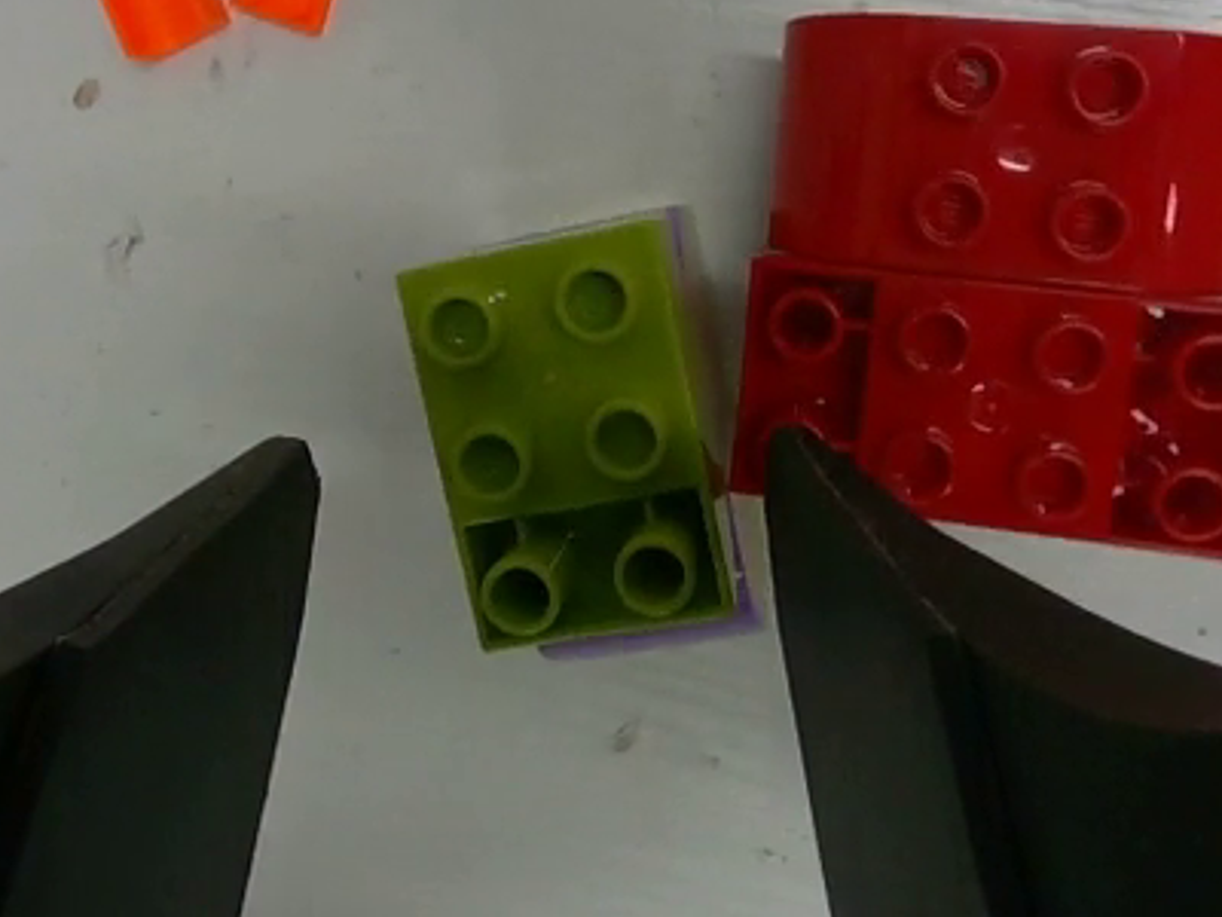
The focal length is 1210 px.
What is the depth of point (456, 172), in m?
0.198
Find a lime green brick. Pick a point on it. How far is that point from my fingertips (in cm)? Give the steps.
Where the fingertips would meet: at (537, 458), depth: about 14.9 cm
Lime green brick: at (560, 401), depth: about 14.0 cm
Ahead = object depth - fingertip depth = 14.0 - 14.9 = -0.9 cm
Right of the fingertips: about 0.3 cm
Down from the fingertips: about -0.8 cm
Straight-line distance = sqrt(ahead^2 + right^2 + down^2) = sqrt((-0.9)^2 + 0.3^2 + (-0.8)^2) = 1.2 cm
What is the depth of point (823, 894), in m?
0.203
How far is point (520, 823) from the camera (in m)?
0.211
